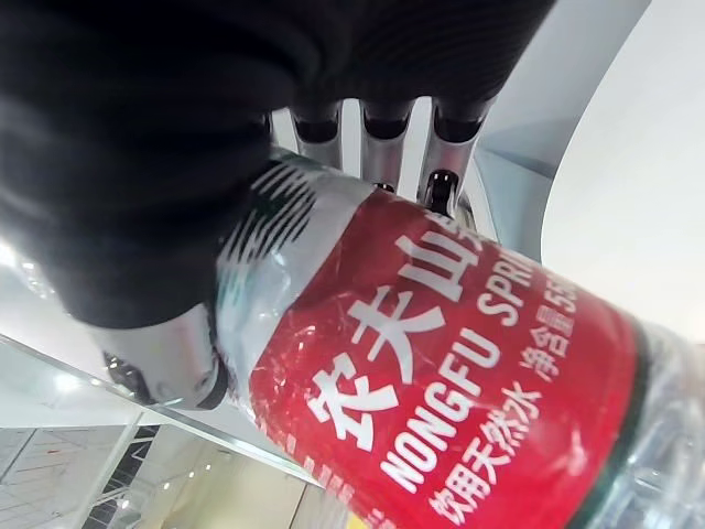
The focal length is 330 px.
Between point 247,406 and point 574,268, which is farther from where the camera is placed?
point 574,268

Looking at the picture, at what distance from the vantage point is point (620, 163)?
0.385 metres

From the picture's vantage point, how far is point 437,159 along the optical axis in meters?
0.117

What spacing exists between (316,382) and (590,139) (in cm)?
58.5

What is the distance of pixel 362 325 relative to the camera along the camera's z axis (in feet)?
0.211

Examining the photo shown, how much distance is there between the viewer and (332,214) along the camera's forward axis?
0.240 ft

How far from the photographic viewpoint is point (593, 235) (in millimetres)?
385

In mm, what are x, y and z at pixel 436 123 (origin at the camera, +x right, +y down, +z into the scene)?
(30, -48, 107)

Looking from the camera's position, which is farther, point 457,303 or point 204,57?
point 457,303

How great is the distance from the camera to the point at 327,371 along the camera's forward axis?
0.064m

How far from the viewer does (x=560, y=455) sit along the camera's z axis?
54 millimetres

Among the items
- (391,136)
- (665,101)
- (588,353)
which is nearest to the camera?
(588,353)

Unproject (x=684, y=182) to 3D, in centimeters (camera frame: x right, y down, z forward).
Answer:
(29.5, -7.9, 28.4)

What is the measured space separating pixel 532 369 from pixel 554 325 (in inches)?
0.44

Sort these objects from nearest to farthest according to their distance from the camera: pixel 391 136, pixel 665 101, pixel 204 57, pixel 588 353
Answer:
pixel 204 57 < pixel 588 353 < pixel 391 136 < pixel 665 101

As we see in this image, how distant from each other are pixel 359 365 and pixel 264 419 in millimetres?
29

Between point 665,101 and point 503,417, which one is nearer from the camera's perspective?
point 503,417

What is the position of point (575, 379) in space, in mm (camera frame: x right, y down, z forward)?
(41, 18, 58)

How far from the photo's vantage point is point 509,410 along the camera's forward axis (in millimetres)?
57

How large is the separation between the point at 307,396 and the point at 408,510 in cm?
2.8

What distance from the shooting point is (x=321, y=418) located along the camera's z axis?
65mm

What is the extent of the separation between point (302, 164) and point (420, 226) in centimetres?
3.3
